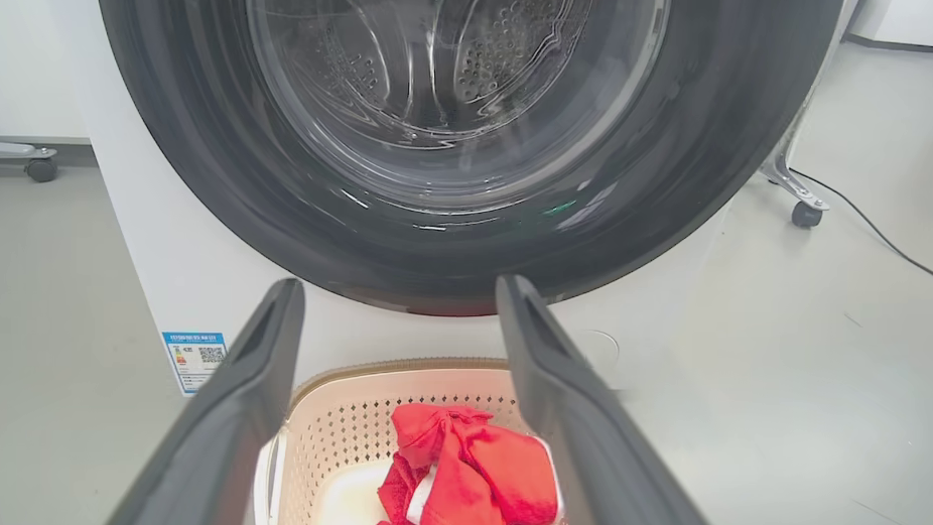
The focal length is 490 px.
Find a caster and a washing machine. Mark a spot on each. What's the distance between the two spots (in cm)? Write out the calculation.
Caster: pixel (806, 218), depth ≈ 99.3 cm
Washing machine: pixel (443, 64), depth ≈ 40.9 cm
Offset in the image plane ≈ 81.5 cm
Depth offset = 99.3 - 40.9 = 58.4 cm
Straight-line distance = √(offset in the image plane² + depth offset²) = √(81.5² + 58.4²) = 100.3 cm
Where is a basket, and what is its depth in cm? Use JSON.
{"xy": [326, 457], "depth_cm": 48.3}
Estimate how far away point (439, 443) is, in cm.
39.8
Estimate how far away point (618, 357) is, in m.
0.555
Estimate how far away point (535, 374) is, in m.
0.078
